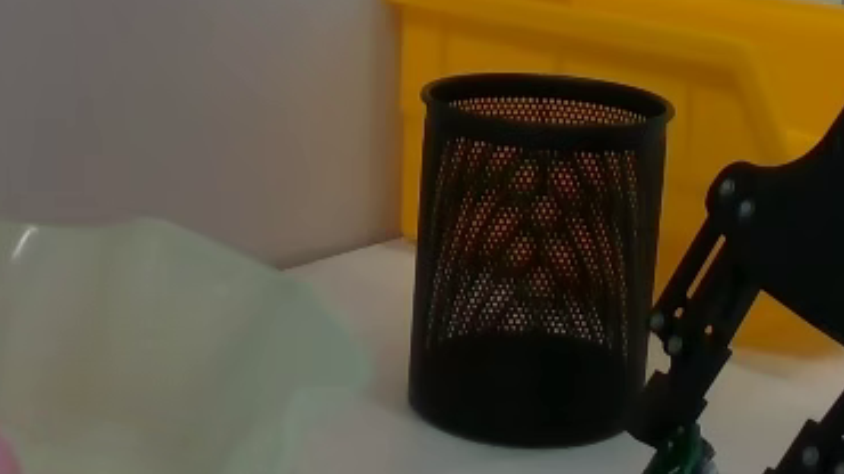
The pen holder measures 7.6 centimeters across.
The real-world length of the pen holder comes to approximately 13.0 centimeters.
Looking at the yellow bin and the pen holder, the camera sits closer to the pen holder.
